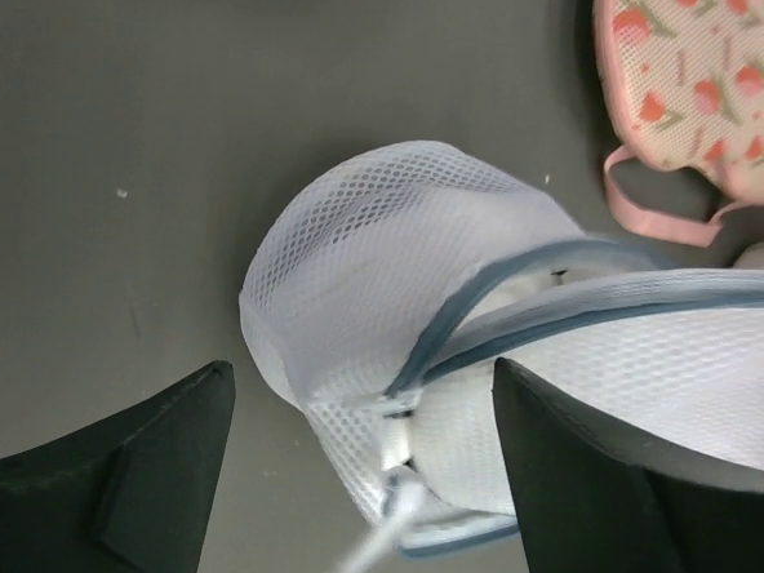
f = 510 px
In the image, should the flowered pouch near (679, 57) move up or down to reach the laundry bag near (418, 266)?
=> down
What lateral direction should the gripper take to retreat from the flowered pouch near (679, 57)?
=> left
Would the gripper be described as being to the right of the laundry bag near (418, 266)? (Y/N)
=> N
